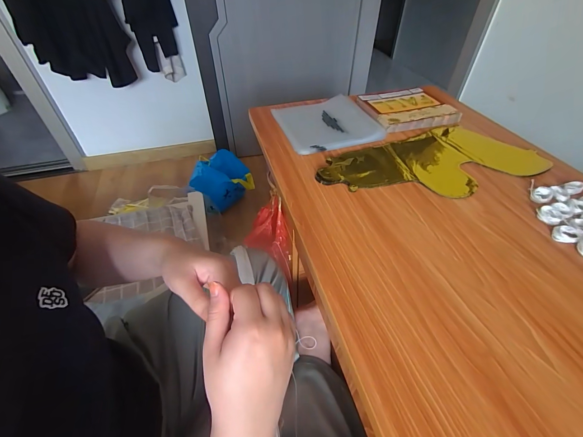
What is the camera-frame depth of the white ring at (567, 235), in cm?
42.0
